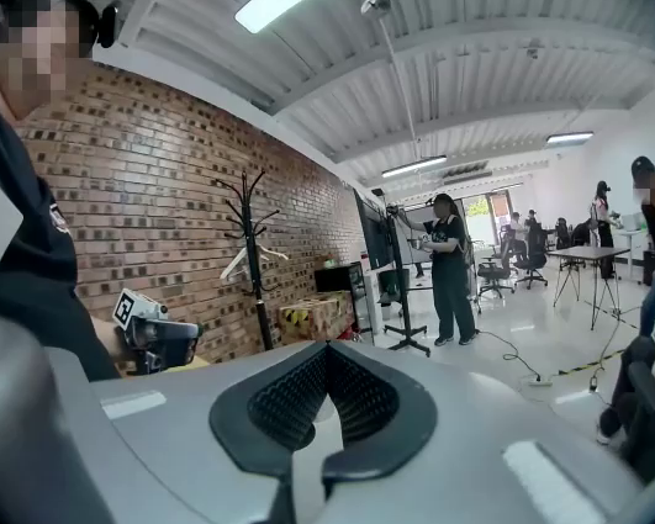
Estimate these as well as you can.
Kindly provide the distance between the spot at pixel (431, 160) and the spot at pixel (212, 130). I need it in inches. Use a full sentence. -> Between the spot at pixel (431, 160) and the spot at pixel (212, 130), the distance is 124.9in.
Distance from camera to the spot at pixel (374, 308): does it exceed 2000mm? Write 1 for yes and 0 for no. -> 1
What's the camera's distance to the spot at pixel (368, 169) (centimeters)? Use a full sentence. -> From the lens, the spot at pixel (368, 169) is about 375.6cm away.
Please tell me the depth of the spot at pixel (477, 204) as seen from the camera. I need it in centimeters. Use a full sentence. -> From where the picture was taken, the spot at pixel (477, 204) is about 378.0cm away.
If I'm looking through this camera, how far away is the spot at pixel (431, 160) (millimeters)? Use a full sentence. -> From where the picture was taken, the spot at pixel (431, 160) is about 2675mm away.
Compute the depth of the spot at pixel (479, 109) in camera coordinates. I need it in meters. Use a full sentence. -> From the viewpoint of this photo, the spot at pixel (479, 109) is 1.706m away.
